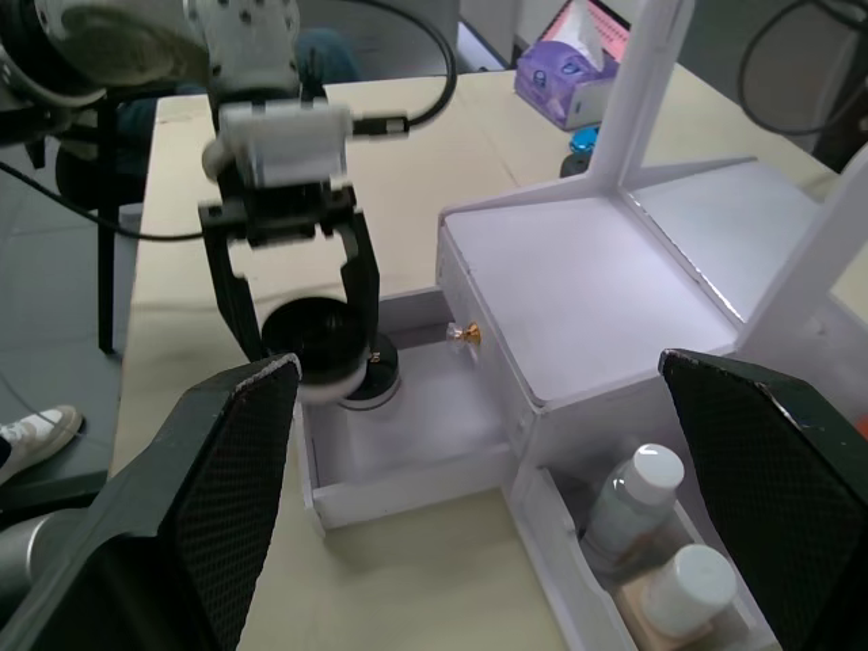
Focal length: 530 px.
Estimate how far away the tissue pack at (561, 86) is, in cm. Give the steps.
Actual size ≈ 8.9 cm
Endpoints: (551, 119), (573, 48)
Apparent size = √((573 − 551)² + (119 − 48)²) = 74 px
Depth = focal length × actual size ÷ apparent size = 530 × 8.9 ÷ 74 = 63.7 cm
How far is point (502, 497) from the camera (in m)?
0.34
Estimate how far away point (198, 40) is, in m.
0.25
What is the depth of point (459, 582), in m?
0.31
